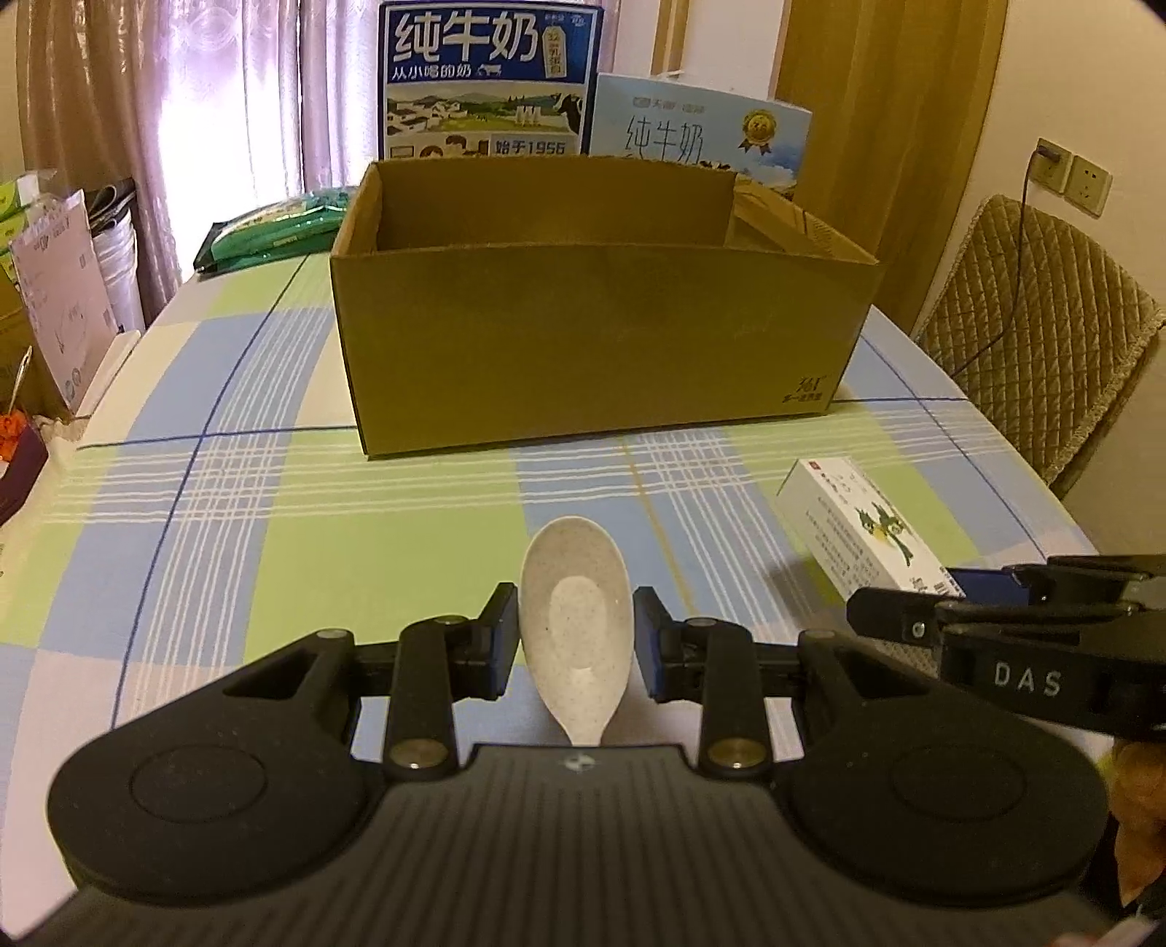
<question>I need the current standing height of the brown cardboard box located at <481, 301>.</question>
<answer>128 mm</answer>
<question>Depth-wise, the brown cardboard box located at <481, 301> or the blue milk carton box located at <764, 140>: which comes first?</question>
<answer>The brown cardboard box</answer>
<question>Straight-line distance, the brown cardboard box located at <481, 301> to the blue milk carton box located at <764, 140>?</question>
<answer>493 mm</answer>
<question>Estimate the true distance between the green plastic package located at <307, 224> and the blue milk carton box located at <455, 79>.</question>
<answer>220 mm</answer>
